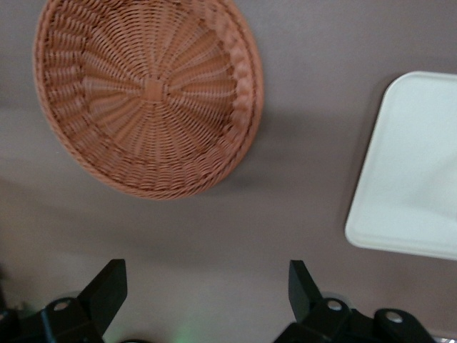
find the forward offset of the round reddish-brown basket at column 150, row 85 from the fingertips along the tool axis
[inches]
9.8
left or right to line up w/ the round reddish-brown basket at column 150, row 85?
left
